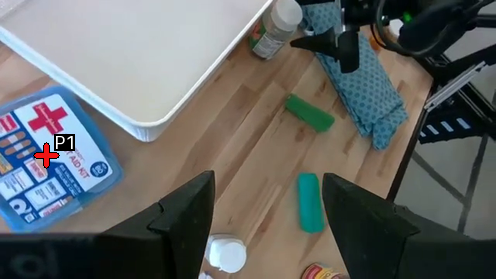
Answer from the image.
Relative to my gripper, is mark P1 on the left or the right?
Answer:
left
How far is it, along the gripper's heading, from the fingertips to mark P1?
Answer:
about 0.188 m
